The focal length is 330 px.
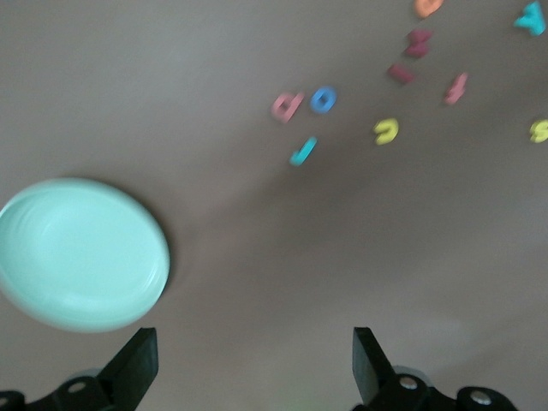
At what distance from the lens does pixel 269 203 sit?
42.1cm

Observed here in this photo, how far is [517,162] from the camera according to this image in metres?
0.435

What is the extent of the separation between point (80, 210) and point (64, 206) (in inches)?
0.71

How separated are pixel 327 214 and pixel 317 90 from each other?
0.154m

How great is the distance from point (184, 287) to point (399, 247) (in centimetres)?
30.1

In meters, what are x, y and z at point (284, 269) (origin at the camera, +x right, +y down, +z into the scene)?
(0.011, 0.082, 0.456)

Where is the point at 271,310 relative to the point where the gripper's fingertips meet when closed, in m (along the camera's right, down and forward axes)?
(0.003, 0.083, 0.313)

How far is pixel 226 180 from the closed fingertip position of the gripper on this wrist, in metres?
0.264

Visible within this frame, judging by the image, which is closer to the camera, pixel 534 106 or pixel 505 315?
pixel 534 106

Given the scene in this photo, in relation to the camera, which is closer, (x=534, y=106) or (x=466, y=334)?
(x=534, y=106)

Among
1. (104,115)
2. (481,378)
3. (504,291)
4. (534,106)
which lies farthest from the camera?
(481,378)

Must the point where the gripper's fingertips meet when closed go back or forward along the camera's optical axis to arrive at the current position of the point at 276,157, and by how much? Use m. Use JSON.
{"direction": "forward", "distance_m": 0.237}

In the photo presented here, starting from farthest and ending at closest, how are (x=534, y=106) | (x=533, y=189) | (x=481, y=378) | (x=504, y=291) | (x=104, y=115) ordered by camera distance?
(x=481, y=378) → (x=504, y=291) → (x=533, y=189) → (x=534, y=106) → (x=104, y=115)

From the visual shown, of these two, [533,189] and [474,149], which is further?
[533,189]

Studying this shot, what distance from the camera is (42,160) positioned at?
14.78 inches

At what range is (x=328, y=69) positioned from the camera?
373mm

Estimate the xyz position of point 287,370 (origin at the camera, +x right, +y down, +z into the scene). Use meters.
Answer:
(0.017, 0.253, 0.519)

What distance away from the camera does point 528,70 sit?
0.394m

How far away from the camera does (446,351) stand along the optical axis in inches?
21.19

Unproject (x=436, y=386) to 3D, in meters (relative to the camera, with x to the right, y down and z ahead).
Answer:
(0.273, 0.303, 0.563)

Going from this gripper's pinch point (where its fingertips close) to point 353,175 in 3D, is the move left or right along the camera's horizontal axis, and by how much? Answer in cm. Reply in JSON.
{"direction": "right", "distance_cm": 10.7}

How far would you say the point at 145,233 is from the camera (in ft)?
1.325

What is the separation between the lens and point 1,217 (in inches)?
14.26

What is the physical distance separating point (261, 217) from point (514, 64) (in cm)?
35.3

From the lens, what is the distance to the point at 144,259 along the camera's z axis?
1.375 ft

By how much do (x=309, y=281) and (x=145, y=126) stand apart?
29.1 centimetres

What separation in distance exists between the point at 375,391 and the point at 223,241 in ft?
1.099
